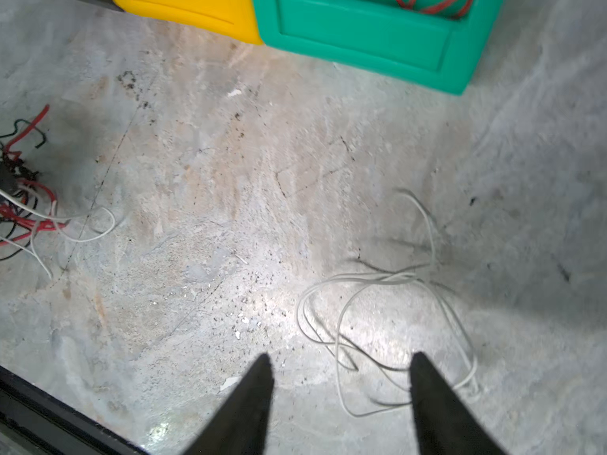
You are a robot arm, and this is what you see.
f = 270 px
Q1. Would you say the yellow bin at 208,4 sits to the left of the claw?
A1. yep

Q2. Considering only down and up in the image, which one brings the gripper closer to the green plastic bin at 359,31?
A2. up

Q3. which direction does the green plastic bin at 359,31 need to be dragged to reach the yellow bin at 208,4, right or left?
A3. left

